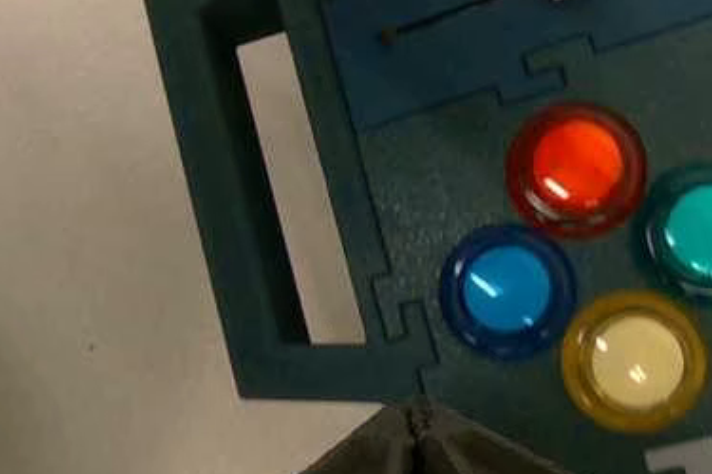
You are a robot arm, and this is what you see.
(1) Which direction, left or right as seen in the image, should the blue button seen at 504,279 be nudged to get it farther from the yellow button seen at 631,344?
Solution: left
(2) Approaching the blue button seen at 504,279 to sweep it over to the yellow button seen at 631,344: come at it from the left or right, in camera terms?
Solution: left
